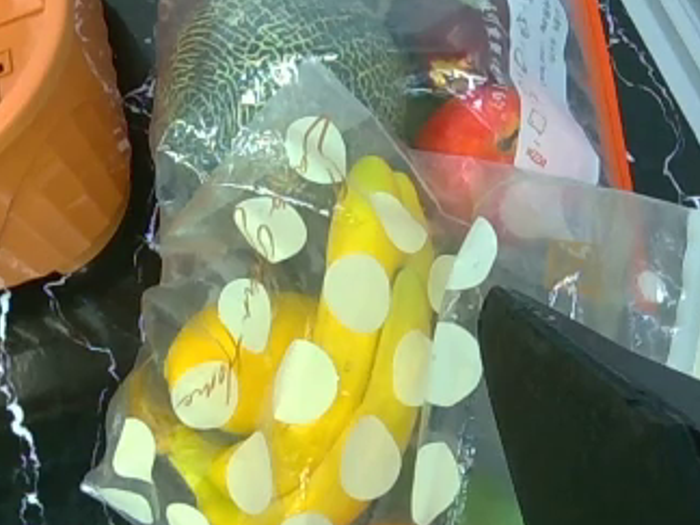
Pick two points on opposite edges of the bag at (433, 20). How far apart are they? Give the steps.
Physical size ≈ 22.7 cm
Edges: (158, 37), (596, 10)
Size in the image = √((596 − 158)² + (37 − 10)²) = 439 px
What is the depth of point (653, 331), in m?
0.248
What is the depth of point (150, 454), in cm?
33.2
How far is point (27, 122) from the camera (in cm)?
31.7
